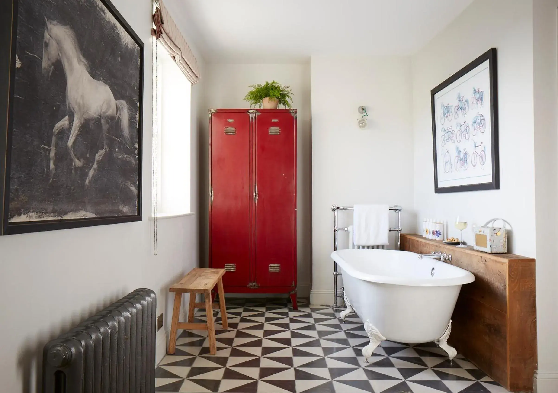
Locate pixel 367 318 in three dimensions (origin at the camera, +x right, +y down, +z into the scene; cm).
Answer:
(64, 89, 268)

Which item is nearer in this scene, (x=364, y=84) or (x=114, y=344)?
(x=114, y=344)

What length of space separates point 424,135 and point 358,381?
2.64m

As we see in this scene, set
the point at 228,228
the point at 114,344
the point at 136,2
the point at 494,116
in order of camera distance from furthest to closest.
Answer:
the point at 228,228, the point at 494,116, the point at 136,2, the point at 114,344

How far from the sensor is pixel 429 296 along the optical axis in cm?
238

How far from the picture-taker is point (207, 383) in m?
2.32

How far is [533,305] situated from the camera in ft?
7.41

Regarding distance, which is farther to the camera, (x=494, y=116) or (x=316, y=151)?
(x=316, y=151)

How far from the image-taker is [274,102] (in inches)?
160

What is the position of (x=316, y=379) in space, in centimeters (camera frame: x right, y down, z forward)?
(24, 119, 238)

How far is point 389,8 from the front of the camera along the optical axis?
3.16 meters

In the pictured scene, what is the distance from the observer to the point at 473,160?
293 cm

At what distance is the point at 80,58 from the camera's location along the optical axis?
1.52 m

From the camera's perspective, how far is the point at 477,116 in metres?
2.87

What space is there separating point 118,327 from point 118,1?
1.65 meters

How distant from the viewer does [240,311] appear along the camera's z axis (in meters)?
3.89

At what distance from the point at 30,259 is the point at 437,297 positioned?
7.38 ft

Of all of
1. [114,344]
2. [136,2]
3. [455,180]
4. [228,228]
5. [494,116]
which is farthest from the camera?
[228,228]

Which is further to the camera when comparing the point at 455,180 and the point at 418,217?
the point at 418,217

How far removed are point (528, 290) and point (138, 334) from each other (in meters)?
2.28

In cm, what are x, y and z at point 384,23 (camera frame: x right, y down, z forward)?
(100, -163, 345)

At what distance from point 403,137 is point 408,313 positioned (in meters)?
2.39

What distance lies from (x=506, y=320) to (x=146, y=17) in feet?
9.88
